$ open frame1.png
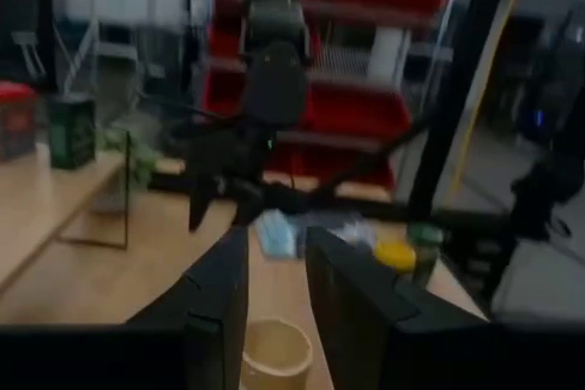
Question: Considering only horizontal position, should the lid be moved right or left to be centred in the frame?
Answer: right

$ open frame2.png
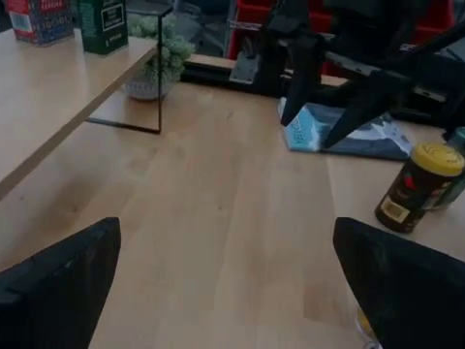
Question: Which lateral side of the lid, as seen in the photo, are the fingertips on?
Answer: left

